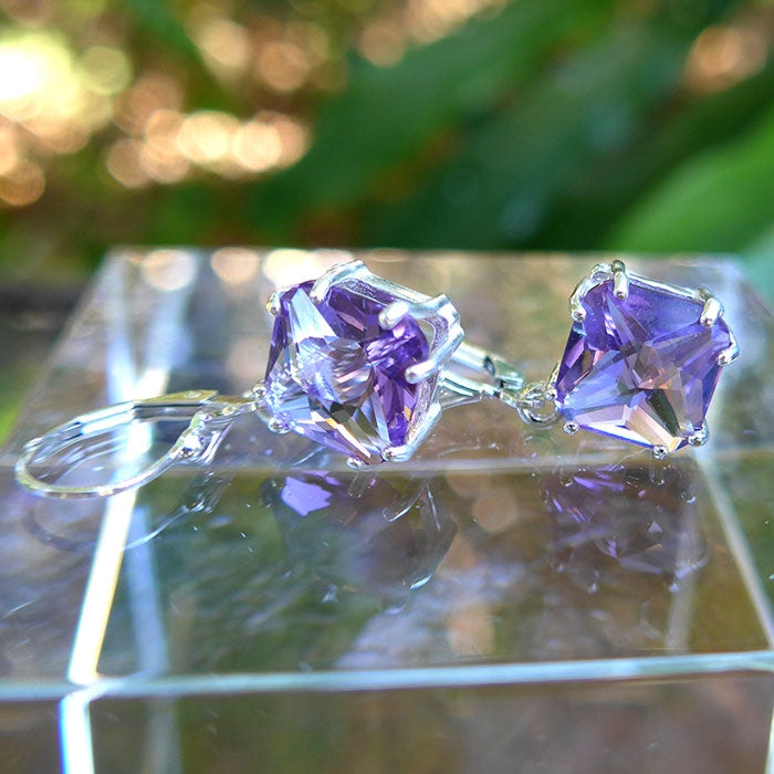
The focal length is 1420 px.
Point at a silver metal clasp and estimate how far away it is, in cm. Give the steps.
Position in the image: (124, 421)
Endpoints: (16, 474), (254, 404)
Apparent size = sqrt((254 - 16)^2 + (474 - 404)^2) = 248 px
Actual size ≈ 1.5 cm
Distance from the camera = focal length * actual size / apparent size = 1420 * 1.5 / 248 = 8.6 cm
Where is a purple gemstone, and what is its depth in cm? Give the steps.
Position in the image: (344, 370)
Endpoints: (295, 286), (388, 446)
Apparent size = sqrt((388 - 295)^2 + (446 - 286)^2) = 185 px
Actual size ≈ 1.1 cm
Distance from the camera = focal length * actual size / apparent size = 1420 * 1.1 / 185 = 8.4 cm
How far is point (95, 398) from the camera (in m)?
0.09
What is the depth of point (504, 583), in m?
0.08
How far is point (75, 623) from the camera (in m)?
0.07
